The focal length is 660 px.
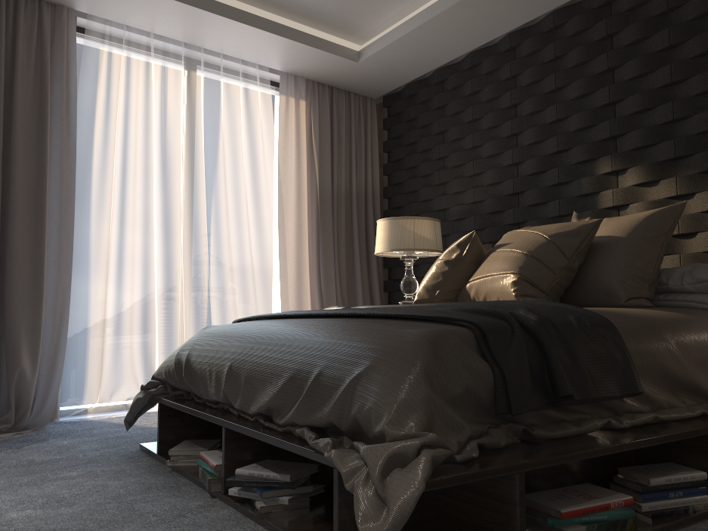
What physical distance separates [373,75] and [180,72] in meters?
1.46

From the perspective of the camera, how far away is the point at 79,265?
4268 mm

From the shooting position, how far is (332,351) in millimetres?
1857

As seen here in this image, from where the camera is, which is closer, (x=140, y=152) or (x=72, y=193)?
(x=72, y=193)

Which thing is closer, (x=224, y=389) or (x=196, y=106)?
(x=224, y=389)

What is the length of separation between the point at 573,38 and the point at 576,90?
35cm

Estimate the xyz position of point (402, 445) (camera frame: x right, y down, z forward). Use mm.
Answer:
(102, 377, 1402)

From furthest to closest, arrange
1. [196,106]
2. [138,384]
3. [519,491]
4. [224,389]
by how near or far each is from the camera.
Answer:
[196,106] > [138,384] > [224,389] > [519,491]

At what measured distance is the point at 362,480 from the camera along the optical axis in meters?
1.40

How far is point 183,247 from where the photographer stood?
473cm

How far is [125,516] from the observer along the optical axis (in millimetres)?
2137

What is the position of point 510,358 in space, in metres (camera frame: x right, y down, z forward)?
(0.41, 0.24, 1.71)

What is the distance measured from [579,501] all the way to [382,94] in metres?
4.54

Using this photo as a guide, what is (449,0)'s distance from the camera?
404cm

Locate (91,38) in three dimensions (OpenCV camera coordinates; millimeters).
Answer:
(-1642, -1430, 4375)

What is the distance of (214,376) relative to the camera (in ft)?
8.16

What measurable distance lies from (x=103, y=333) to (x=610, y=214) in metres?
3.15

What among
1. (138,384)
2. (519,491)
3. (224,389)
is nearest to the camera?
(519,491)

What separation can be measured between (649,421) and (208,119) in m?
3.84

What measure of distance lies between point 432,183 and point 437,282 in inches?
82.6

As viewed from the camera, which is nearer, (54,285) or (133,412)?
(133,412)

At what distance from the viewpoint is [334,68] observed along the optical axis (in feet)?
16.8

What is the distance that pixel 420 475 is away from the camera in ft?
4.40
